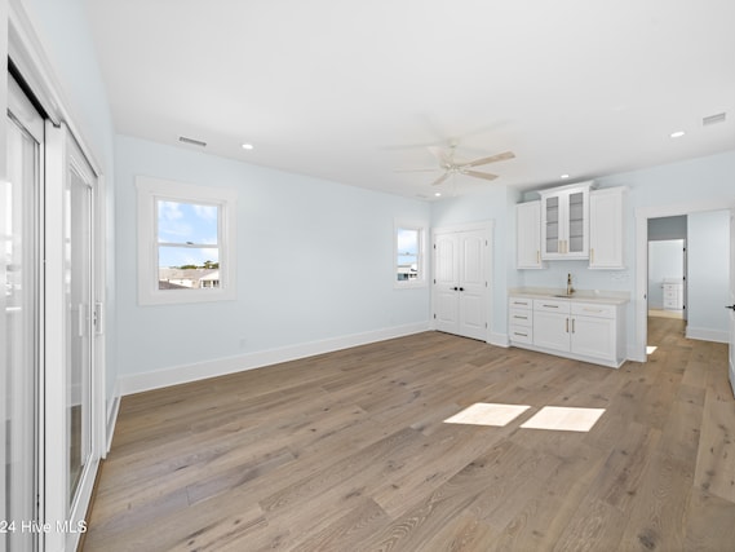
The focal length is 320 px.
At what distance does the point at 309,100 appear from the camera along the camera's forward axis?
2.58 m

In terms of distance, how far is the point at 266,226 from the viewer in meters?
4.30

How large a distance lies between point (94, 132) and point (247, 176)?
2.09 metres

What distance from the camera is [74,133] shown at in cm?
157

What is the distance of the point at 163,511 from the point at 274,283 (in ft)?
9.32

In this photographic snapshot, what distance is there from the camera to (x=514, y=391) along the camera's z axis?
10.8 ft

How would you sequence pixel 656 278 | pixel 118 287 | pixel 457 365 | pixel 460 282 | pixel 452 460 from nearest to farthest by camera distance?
1. pixel 452 460
2. pixel 118 287
3. pixel 457 365
4. pixel 460 282
5. pixel 656 278

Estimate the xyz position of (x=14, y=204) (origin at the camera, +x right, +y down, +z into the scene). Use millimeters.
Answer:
(-1222, -247, 1170)

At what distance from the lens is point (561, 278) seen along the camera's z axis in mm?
4995

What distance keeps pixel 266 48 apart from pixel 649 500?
3.48 metres

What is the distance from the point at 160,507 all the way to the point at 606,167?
5.51 metres

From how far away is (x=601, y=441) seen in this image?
2304mm

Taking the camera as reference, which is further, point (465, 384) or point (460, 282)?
point (460, 282)

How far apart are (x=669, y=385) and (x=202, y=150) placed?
5804mm

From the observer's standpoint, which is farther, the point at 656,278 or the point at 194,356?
the point at 656,278

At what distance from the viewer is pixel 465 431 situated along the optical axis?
2522 mm

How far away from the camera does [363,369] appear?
161 inches

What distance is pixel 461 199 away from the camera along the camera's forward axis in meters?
5.81

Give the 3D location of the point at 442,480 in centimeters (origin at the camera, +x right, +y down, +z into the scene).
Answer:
(47, 127, 196)

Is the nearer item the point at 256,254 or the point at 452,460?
the point at 452,460

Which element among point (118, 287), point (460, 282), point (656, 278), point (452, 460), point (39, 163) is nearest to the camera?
point (39, 163)

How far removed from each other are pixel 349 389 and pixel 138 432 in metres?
1.81

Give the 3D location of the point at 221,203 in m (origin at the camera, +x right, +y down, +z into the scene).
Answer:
(-1.76, -0.88, 3.97)
